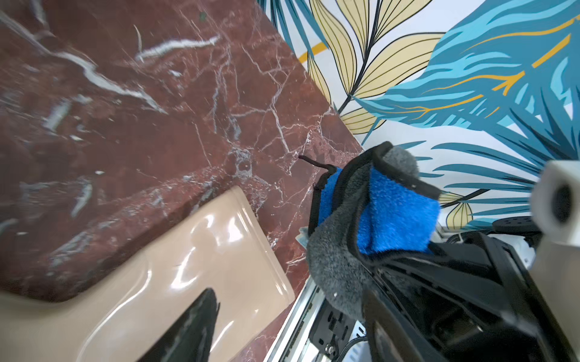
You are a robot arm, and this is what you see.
In the gripper's frame, the cloth at 393,219's up/down displacement from the approach line is 1.0 cm up.
Depth-wise, along the approach, the cloth at 393,219 lies in front of the fingers by 4.1 cm.
Taken left-right from the claw, the cloth at 393,219 is located 6.5 cm right.
